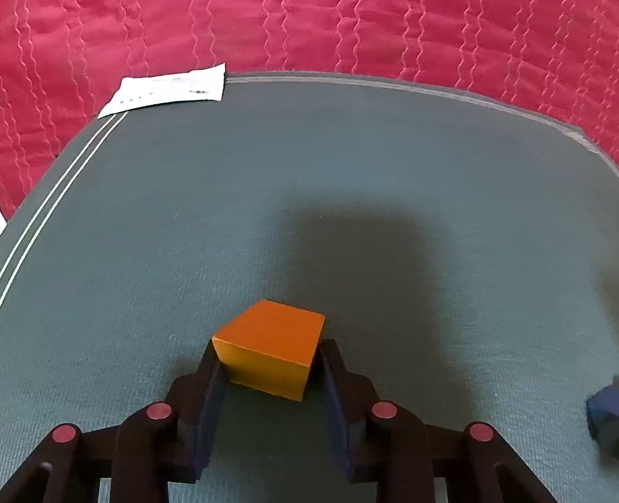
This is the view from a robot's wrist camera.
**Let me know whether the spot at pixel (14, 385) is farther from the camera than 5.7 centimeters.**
Yep.

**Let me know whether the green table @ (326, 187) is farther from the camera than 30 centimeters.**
Nope.

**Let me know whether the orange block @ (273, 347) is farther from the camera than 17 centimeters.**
Nope.

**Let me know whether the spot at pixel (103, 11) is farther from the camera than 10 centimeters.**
Yep.

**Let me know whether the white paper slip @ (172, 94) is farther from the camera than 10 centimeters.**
Yep.

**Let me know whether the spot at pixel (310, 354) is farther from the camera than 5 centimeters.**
Yep.

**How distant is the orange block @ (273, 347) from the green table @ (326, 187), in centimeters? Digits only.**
14.0

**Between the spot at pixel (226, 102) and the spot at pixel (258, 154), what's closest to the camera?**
spot at pixel (258, 154)

